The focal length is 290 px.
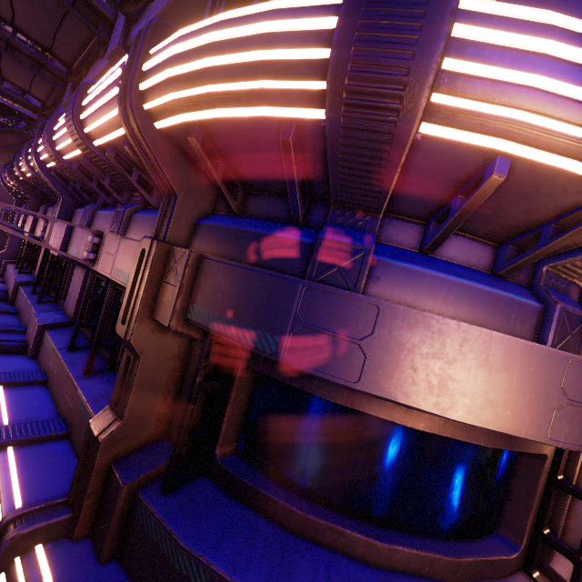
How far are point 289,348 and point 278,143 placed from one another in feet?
5.12

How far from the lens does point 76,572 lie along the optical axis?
2.56m

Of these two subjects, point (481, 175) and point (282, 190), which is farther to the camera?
point (282, 190)

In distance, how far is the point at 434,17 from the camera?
1.42 metres

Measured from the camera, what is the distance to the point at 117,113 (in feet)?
9.21

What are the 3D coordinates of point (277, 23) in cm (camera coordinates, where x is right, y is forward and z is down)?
(-8, 174, -160)

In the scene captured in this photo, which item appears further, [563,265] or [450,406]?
[563,265]

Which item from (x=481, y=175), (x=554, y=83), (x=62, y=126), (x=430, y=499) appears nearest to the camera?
(x=554, y=83)

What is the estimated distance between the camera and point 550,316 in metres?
2.37

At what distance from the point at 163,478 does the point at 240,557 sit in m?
1.08

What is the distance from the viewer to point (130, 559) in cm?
266

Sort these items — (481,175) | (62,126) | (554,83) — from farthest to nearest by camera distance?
(62,126)
(481,175)
(554,83)

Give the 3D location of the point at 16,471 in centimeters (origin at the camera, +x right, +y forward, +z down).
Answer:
(-320, 339, 210)

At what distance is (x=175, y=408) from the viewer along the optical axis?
10.9 feet

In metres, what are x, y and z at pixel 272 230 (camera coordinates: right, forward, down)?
(-0.17, 2.60, -0.54)

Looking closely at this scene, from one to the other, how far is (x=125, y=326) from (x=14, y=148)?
2564 centimetres

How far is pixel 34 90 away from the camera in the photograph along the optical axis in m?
11.7

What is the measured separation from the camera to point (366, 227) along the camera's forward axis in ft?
7.92

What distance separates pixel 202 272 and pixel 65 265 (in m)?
7.75

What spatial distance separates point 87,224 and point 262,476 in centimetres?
523

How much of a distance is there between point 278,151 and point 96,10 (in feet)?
26.6

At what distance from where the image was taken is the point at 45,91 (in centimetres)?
1142

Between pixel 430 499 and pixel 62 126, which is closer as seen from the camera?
pixel 430 499
